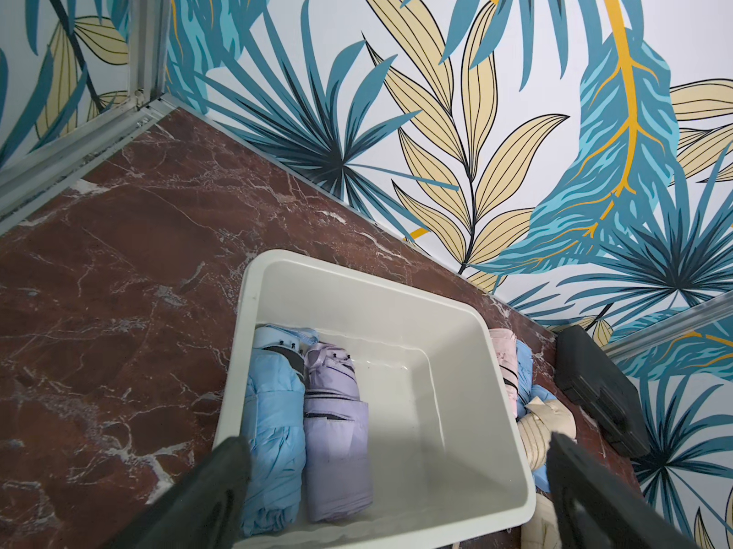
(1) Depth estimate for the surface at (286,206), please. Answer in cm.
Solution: That's 52.8 cm.
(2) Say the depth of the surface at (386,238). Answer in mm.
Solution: Looks like 621 mm.
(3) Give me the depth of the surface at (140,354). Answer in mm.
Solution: That's 323 mm.
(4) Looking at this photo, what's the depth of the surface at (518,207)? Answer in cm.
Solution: Somewhere near 58.9 cm.
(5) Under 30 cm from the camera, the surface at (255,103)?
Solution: No.
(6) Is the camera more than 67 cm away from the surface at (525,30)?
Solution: No.
